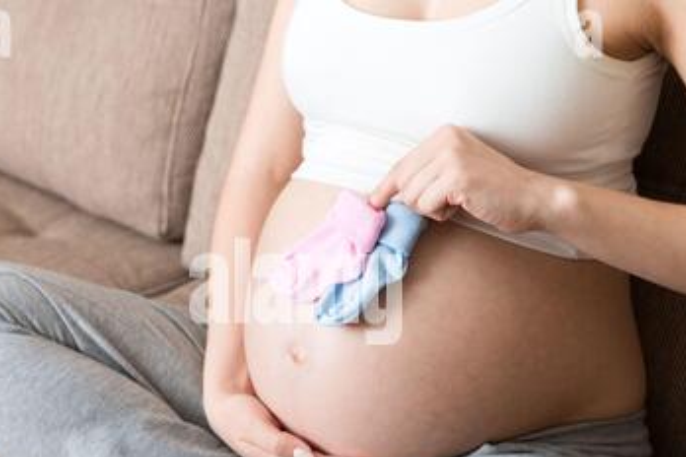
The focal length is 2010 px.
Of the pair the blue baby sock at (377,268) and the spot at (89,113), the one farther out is the spot at (89,113).
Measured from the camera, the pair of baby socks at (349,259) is 1.56 meters away.
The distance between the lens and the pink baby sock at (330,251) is 1.58 meters.
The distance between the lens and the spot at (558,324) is 1.58 meters.
